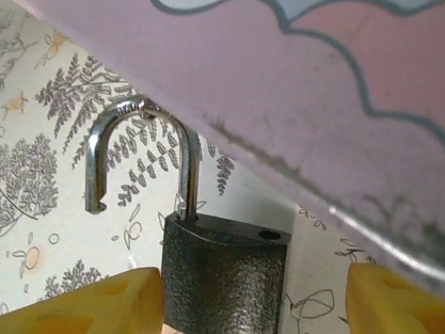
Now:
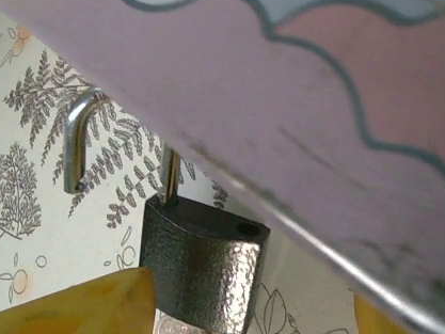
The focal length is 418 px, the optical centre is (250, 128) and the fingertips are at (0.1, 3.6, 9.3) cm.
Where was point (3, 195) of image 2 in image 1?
[25, 181]
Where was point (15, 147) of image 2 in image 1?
[40, 138]
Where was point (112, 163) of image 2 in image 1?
[127, 149]
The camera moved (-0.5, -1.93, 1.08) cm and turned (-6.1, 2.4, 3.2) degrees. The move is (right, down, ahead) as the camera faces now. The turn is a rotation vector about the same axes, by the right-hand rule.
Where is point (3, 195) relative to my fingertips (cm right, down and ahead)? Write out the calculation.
Match in image 1: (25, 181)
Lens distortion: small
Without the rotation = (25, 181) rotated by (6.1, -2.4, -3.2) degrees = (6, 150)
Shift in y = 150 - 195 = -45 px
Pixels from centre = 150 - 128 = 22 px
Depth = (focal length * move down - pixels from centre * move ahead) / shift = (418 * (-1.93) - 22 * 1.08) / (-45) = (-806.74 - 23.76) / (-45) = -830.5 / (-45) = 18.5 cm
Right of the camera: about -11.1 cm
Down from the camera: about 3.0 cm
From the fingertips = (right, down, depth) - fingertips = (-11.1, 3.0, 18.5) - (0.1, 3.6, 9.3) = (-11.2, -0.6, 9.2) cm
Would the fingertips close on that exact spot? no
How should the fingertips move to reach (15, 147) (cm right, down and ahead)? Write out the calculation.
Match in image 1: (40, 138)
Lens distortion: small
Without the rotation = (40, 138) rotated by (6.1, -2.4, -3.2) degrees = (17, 106)
Shift in y = 106 - 147 = -41 px
Pixels from centre = 106 - 128 = -22 px
Depth = (focal length * move down - pixels from centre * move ahead) / shift = (418 * (-1.93) - (-22) * 1.08) / (-41) = (-806.74 - (-23.76)) / (-41) = -782.98 / (-41) = 19.1 cm
Right of the camera: about -10.9 cm
Down from the camera: about 0.9 cm
From the fingertips = (right, down, depth) - fingertips = (-10.9, 0.9, 19.1) - (0.1, 3.6, 9.3) = (-11.0, -2.7, 9.8) cm
Would the fingertips close on that exact spot? no
